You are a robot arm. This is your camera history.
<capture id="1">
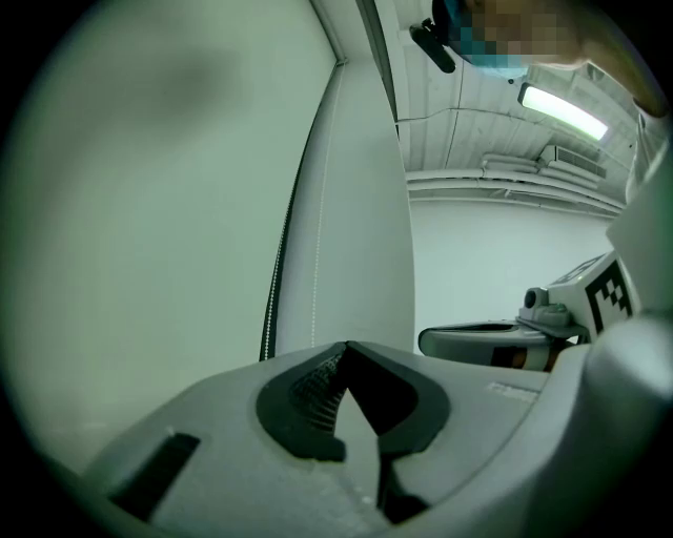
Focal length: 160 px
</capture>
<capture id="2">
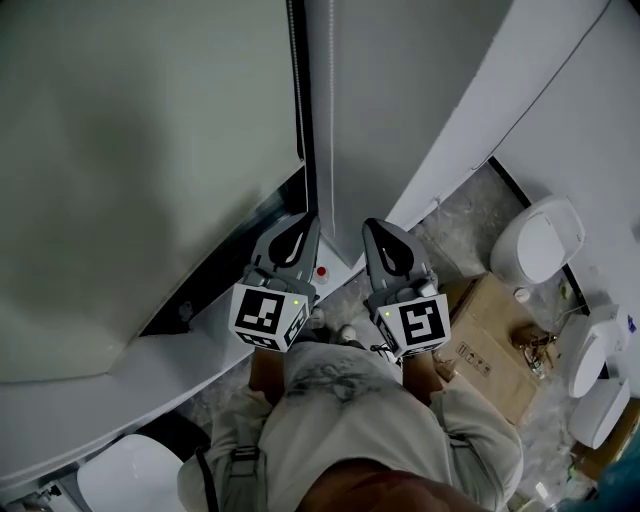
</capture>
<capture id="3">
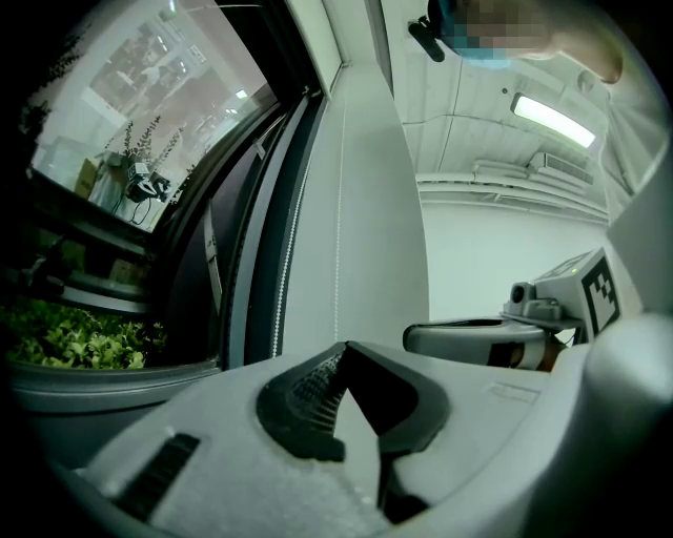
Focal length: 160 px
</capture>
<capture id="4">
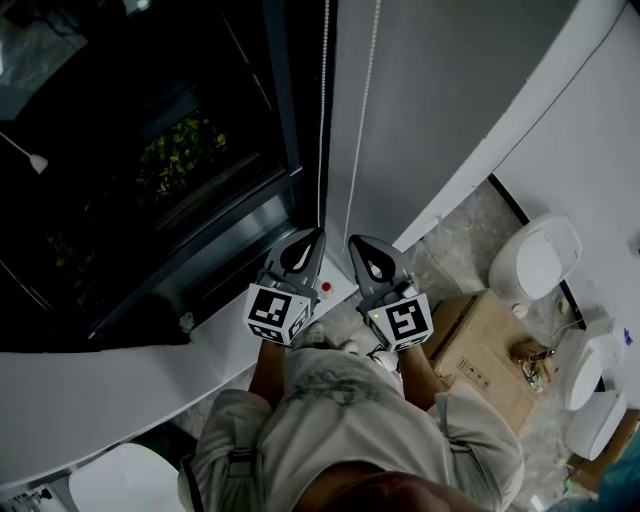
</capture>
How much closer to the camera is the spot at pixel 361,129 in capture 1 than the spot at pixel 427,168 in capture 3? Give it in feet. 4.2 feet
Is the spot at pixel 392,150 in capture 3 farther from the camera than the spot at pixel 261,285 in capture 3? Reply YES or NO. YES
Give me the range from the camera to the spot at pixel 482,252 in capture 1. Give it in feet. 4.6 feet
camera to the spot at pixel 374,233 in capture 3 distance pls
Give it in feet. 0.8 feet
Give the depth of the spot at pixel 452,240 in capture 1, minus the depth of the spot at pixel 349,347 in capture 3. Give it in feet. 4.7 feet
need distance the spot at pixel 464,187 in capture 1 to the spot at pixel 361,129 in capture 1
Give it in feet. 5.6 feet
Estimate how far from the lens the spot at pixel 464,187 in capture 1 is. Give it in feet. 4.3 feet
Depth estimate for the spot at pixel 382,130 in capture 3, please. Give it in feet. 1.0 feet
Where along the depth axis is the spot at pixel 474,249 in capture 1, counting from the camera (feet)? 4.7 feet
